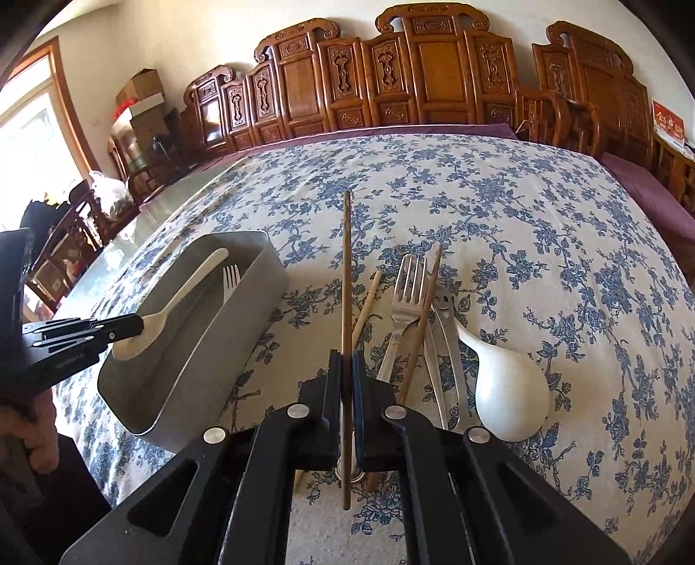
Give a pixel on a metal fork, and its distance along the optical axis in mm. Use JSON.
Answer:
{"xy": [406, 291], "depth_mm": 222}

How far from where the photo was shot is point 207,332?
0.542 feet

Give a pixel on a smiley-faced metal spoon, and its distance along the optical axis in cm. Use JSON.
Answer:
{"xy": [443, 300], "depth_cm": 20.7}

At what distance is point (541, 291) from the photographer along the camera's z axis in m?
0.19

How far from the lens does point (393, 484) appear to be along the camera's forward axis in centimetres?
12.6

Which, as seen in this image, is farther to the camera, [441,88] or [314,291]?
[441,88]

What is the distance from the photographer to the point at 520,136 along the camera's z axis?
2.408ft

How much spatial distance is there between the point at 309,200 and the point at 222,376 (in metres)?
0.28

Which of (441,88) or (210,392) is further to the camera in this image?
(441,88)

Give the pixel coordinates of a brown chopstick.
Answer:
(347, 261)

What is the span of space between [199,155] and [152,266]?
168.3cm

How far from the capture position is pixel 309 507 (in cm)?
12.4

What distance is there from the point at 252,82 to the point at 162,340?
5.189ft

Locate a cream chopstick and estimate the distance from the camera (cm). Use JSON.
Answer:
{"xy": [367, 304], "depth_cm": 21.9}

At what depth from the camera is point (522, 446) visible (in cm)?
11.9

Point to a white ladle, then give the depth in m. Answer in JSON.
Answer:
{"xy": [508, 391], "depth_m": 0.128}

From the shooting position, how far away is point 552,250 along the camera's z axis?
0.711ft

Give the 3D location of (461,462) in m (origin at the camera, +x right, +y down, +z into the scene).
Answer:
(0.033, 0.049, 0.061)

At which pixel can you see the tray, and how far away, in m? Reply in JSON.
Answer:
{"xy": [261, 270], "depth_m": 0.215}

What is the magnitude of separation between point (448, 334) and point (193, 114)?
6.872 ft

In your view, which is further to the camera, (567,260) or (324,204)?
(324,204)

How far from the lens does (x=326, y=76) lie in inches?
39.28

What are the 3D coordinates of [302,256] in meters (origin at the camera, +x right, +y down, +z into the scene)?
(-0.048, -0.041, 0.291)
